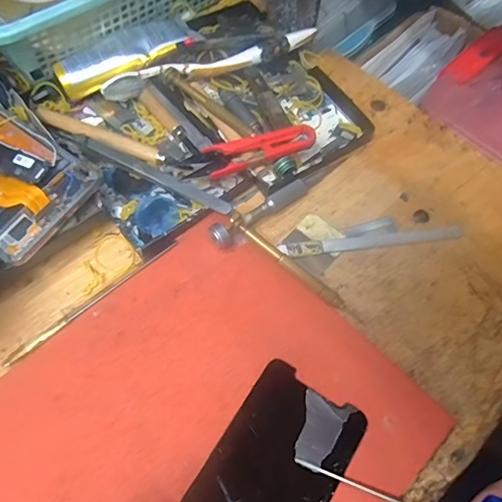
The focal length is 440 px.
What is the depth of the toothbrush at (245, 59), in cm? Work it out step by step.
Opposite edges: (100, 93), (316, 31)
Physical size parallel to the image plane: about 17.8 cm
Apparent size = sqrt((316 - 100)^2 + (93 - 31)^2) = 225 px
Depth = focal length * physical size / apparent size = 440 * 17.8 / 225 = 34.8 cm
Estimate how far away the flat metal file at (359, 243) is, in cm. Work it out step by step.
Opposite edges: (281, 251), (461, 229)
Physical size parallel to the image plane: about 12.8 cm
Apparent size = sqrt((461 - 281)^2 + (251 - 229)^2) = 181 px
Depth = focal length * physical size / apparent size = 440 * 12.8 / 181 = 31.1 cm
